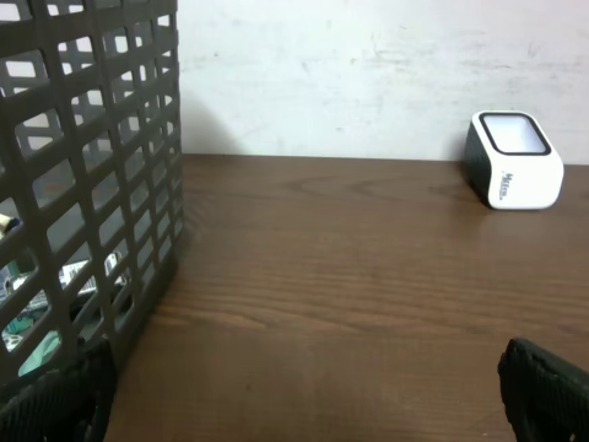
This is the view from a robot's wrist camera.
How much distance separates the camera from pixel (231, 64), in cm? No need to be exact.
about 56 cm

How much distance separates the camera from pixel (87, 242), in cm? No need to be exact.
about 21 cm

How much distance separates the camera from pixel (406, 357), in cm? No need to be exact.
about 29 cm

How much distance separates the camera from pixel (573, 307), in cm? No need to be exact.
about 34 cm

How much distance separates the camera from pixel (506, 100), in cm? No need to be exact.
about 56 cm

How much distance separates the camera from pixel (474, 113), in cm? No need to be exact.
about 57 cm

